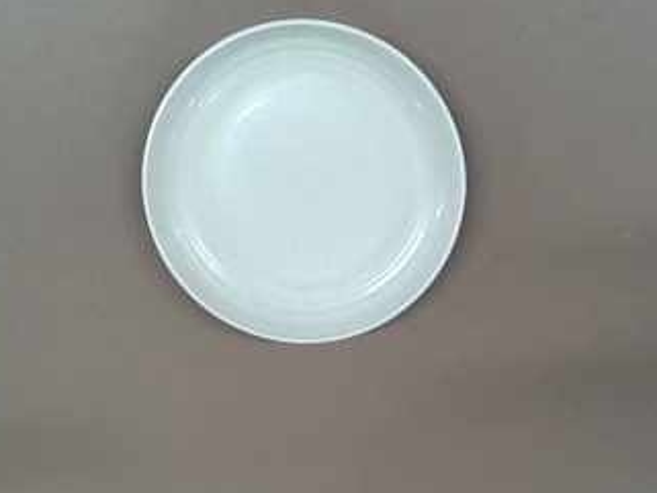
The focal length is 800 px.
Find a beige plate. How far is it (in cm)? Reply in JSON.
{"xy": [301, 181], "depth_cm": 50.5}
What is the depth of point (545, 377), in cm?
54.6
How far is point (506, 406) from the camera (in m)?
0.553
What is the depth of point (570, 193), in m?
0.510
